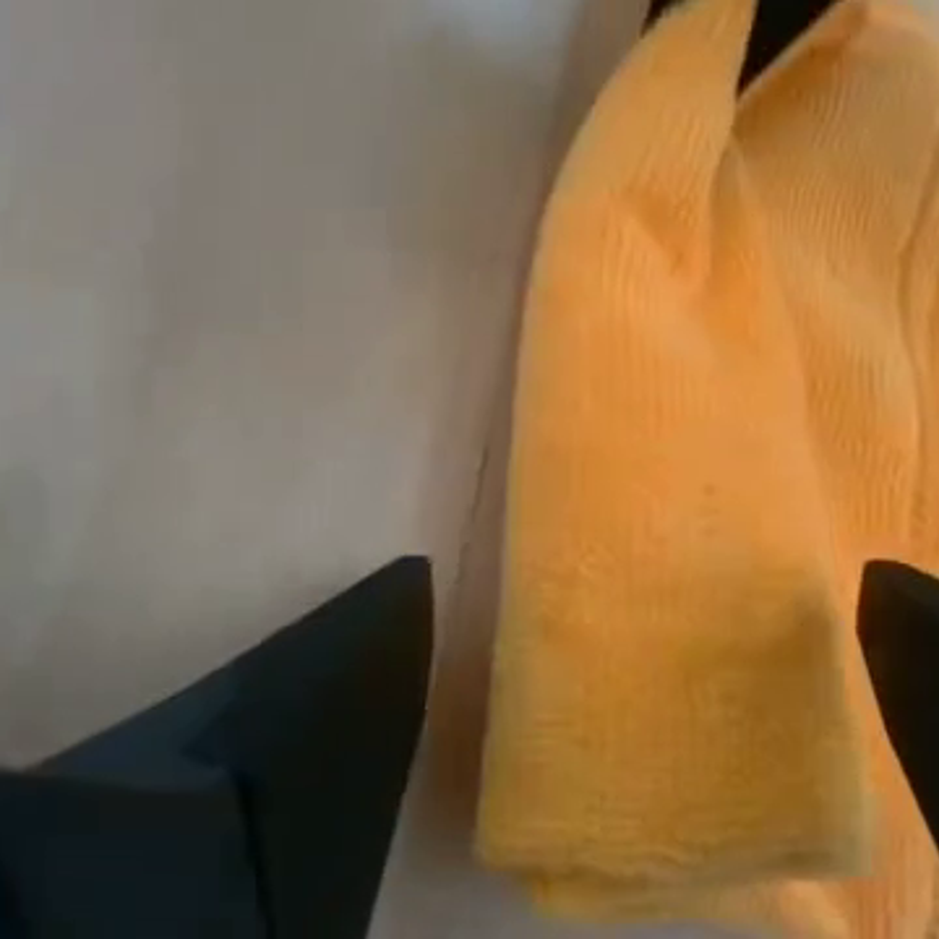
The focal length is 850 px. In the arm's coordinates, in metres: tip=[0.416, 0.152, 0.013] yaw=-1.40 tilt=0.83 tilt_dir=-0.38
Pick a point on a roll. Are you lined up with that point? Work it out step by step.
Roll: at (747, 496)
Where the gripper would land if lowered straight down: (629, 616)
Gap right in the image ≈ 0.018 m
Gap up in the image ≈ 0.017 m
Image right, in the arm's axes = (cos(yaw), sin(yaw)) = (cos(-1.40), sin(-1.40)) = (0.170, -0.985)
Image up, in the arm's axes = (-sin(yaw), cos(yaw)) = (0.985, 0.170)
Move = gap right × image right + gap up × image up = 0.018 × (0.170, -0.985) + 0.017 × (0.985, 0.170) = (0.020, -0.015) m
Target = tip + move = (0.416, 0.152) + (0.020, -0.015) = (0.436, 0.137) m
Distance to move = √(0.020² + (-0.015)²) = 0.025 m
Lined up (within 0.02 m)? 0.025 ≥ 0.02, so no
